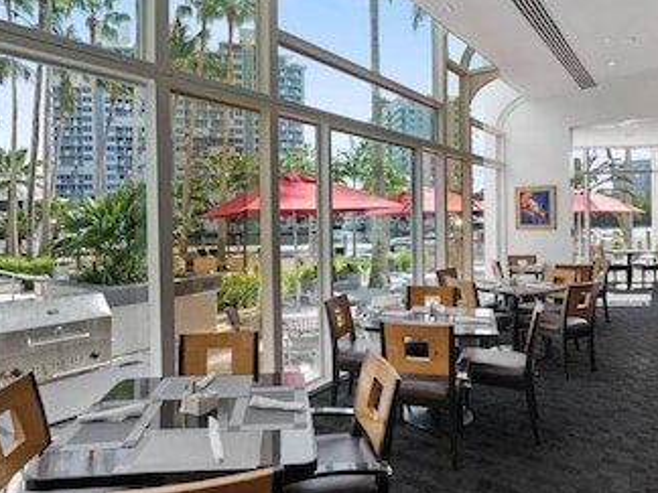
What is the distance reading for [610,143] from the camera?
36.6 ft

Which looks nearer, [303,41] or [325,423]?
[325,423]

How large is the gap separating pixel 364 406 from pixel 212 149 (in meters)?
2.27

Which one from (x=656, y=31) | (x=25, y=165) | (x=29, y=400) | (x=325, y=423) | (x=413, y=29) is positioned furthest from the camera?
(x=413, y=29)

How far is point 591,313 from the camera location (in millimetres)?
5291

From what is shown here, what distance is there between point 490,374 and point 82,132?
313 centimetres

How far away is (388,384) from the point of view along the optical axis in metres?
2.23

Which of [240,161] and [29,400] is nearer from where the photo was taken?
[29,400]

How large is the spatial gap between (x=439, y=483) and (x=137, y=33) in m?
3.29

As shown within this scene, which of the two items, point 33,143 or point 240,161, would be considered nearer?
point 33,143

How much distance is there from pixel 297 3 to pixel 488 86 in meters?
5.05

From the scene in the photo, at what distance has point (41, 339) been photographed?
3009mm

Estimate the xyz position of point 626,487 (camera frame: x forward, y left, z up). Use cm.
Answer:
(302, -165, -133)

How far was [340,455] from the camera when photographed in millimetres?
2394

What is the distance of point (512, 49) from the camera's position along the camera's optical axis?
5975 millimetres

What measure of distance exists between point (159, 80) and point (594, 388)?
4372 mm

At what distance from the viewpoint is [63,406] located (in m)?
3.12

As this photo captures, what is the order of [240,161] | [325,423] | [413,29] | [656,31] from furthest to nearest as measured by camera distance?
[413,29] → [656,31] → [240,161] → [325,423]

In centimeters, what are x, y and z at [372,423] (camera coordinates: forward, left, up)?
(235, -19, -77)

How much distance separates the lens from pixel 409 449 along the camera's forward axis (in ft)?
11.6

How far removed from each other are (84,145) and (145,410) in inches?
67.1

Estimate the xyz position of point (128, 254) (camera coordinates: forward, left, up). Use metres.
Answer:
(3.36, 1.30, -0.04)

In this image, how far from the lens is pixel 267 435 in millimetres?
2011
